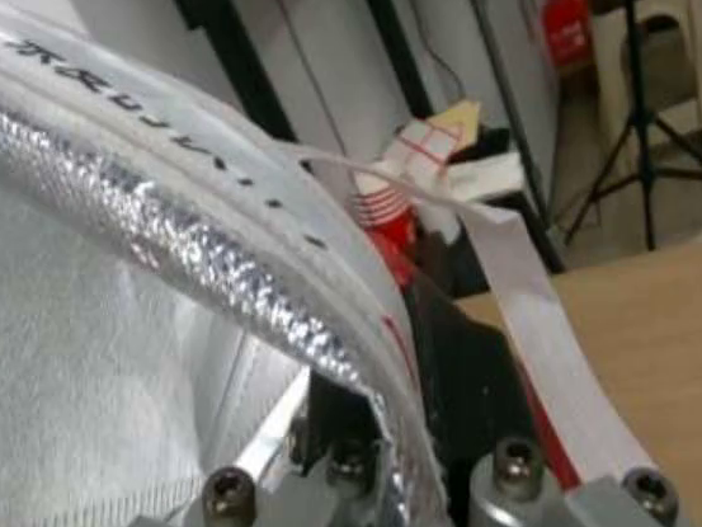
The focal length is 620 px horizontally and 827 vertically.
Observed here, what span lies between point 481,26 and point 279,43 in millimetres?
906

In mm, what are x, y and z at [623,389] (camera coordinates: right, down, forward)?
(275, 95, 619)

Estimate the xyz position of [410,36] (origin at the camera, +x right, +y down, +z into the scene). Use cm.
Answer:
(14.0, -40.4, 147.5)

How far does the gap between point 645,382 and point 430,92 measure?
998 millimetres

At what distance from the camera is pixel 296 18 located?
109.9cm

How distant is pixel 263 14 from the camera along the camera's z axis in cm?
101.2

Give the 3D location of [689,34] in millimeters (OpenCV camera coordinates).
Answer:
(981, -496, 1793)

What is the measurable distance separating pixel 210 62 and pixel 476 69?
99.9cm

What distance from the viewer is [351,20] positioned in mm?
1271

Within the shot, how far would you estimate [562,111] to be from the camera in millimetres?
2368

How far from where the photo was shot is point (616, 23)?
1849 mm

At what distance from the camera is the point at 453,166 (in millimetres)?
1312

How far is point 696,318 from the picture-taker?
24.81 inches

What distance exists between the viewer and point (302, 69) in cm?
109.0

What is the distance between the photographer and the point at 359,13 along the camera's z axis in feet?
4.296
